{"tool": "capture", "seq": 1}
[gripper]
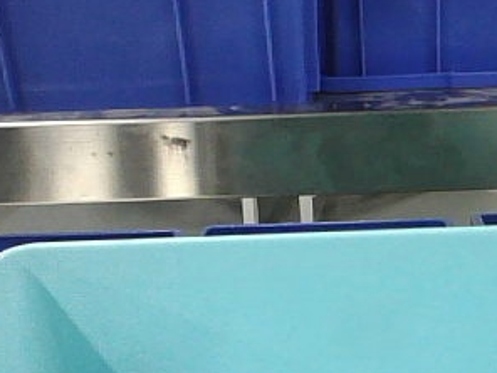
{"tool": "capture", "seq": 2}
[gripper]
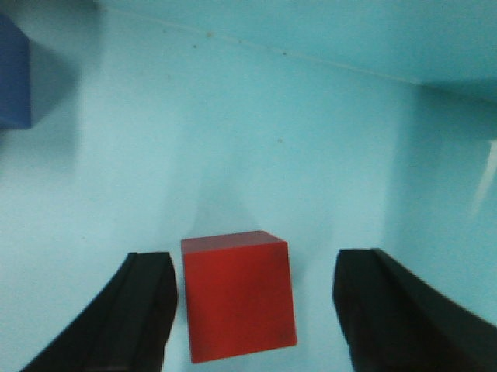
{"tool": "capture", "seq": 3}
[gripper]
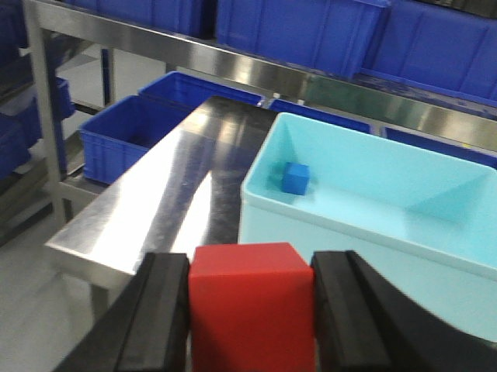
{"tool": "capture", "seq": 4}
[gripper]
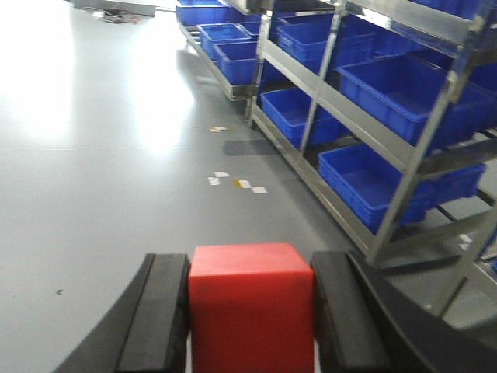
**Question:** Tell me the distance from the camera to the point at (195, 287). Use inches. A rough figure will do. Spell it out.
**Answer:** four inches

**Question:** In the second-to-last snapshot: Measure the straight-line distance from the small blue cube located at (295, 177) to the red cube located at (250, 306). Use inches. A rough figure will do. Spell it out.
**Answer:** eighteen inches

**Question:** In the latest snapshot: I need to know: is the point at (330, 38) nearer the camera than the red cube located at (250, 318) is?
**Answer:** nope

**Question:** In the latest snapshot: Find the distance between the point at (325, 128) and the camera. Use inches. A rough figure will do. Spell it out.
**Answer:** eighty inches

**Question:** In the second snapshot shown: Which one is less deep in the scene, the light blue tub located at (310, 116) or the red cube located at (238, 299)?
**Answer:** the red cube

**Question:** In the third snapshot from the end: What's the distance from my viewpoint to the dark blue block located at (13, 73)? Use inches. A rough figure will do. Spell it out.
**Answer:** five inches

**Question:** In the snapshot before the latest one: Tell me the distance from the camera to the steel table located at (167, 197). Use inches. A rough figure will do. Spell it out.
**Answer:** twenty inches

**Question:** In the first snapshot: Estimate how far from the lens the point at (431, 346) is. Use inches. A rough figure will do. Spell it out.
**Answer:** fourteen inches

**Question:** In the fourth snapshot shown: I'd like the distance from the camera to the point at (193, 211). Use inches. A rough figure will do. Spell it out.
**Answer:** sixty-seven inches

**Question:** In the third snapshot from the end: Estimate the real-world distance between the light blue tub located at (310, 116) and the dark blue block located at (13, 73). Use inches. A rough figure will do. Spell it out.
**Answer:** five inches

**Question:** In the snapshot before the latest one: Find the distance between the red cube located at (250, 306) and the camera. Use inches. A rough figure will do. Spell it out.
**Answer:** four inches

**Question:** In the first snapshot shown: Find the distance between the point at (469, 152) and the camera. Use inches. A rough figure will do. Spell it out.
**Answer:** twenty-two inches

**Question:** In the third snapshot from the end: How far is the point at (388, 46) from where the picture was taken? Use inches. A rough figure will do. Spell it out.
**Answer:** six inches

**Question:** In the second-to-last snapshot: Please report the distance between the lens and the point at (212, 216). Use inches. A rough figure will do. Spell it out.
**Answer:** twenty inches

